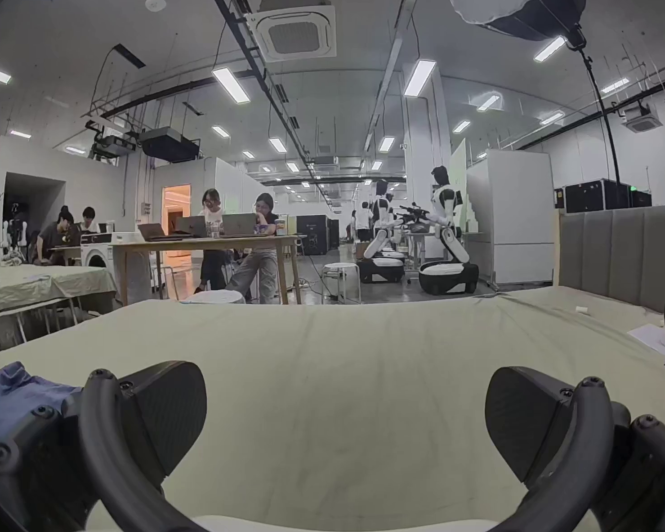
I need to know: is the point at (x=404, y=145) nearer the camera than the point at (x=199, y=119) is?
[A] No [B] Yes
[B] Yes

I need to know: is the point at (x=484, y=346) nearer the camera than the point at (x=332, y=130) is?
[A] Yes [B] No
[A] Yes

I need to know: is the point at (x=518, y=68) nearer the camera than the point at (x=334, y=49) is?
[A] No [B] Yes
[A] No

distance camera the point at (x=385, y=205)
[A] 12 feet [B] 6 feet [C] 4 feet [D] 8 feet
[A] 12 feet

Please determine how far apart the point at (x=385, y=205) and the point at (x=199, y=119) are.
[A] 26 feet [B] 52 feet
[A] 26 feet

